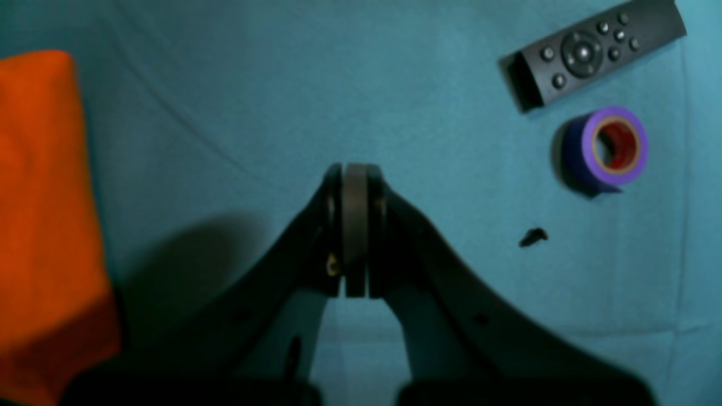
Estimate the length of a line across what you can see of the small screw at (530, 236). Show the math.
Physical size ≈ 1.8 cm
Edges: (519, 241), (545, 231)
Size in the image = √((545 − 519)² + (241 − 231)²) = 28 px
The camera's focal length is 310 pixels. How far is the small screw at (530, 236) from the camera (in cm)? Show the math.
Depth = focal length × physical size / size in the image = 310 × 1.8 / 28 = 19.9 cm
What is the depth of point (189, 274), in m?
0.160
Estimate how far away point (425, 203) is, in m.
0.187
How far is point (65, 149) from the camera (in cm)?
14.3
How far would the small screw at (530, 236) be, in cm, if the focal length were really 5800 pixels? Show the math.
Depth = focal length × physical size / size in the image = 5800 × 1.8 / 28 = 372.9 cm
